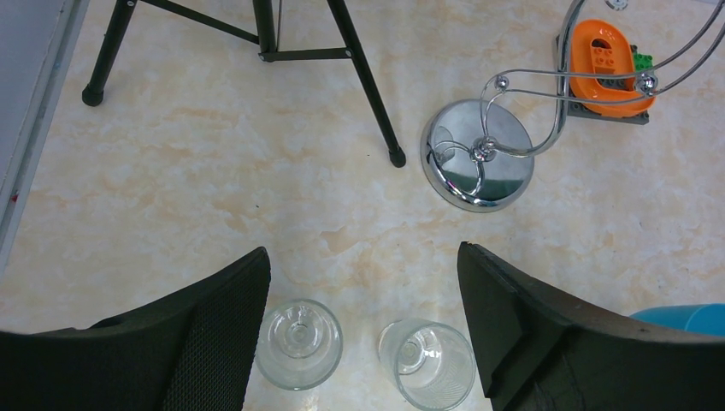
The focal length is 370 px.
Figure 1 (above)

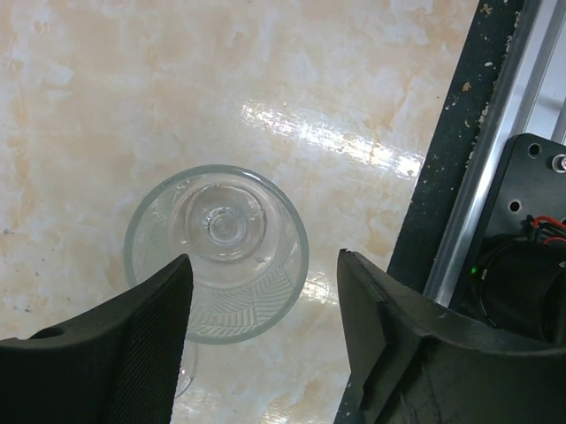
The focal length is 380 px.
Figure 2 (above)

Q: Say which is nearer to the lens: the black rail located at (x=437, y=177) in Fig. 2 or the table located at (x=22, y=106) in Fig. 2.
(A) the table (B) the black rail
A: (A) the table
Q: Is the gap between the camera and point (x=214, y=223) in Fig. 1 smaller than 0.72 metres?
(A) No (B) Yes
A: (B) Yes
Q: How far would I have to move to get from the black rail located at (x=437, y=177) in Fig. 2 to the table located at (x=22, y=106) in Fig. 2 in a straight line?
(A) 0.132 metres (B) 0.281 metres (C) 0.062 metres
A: (B) 0.281 metres
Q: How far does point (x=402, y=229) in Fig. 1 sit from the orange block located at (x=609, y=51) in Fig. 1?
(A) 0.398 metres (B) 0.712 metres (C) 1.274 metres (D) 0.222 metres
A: (A) 0.398 metres
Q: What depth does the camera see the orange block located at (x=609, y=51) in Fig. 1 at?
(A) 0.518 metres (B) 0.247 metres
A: (A) 0.518 metres
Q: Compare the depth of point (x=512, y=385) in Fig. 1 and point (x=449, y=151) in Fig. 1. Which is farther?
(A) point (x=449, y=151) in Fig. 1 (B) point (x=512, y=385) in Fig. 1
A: (A) point (x=449, y=151) in Fig. 1
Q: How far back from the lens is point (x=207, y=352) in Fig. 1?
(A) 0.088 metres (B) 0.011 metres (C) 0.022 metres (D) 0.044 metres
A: (A) 0.088 metres
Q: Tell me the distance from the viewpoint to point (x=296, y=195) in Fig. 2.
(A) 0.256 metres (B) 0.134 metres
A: (A) 0.256 metres
